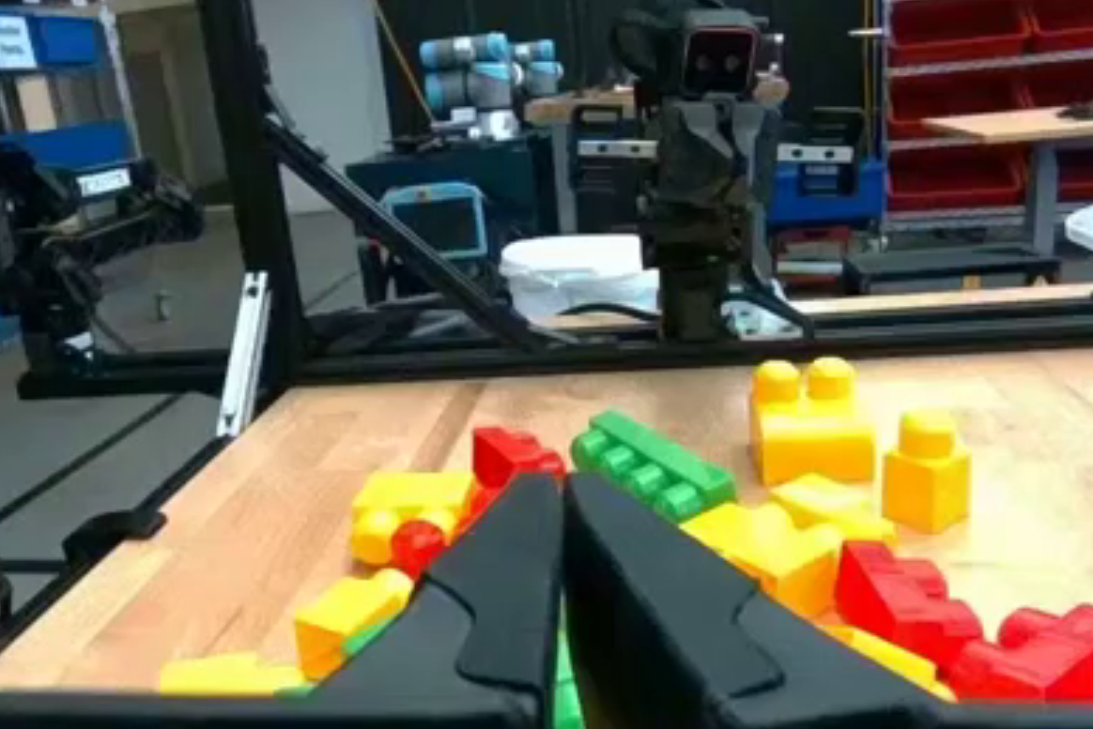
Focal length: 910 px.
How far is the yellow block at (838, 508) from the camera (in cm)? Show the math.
Physical size ≈ 5.5 cm
Edge pixels: (773, 491), (887, 521)
Size in pixels = √((887 - 773)² + (521 - 491)²) = 118 px
Depth = focal length · physical size / size in pixels = 910 · 5.5 / 118 = 42.4 cm
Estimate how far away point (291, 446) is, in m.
0.684
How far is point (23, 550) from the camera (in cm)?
253.4
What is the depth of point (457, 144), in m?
2.778
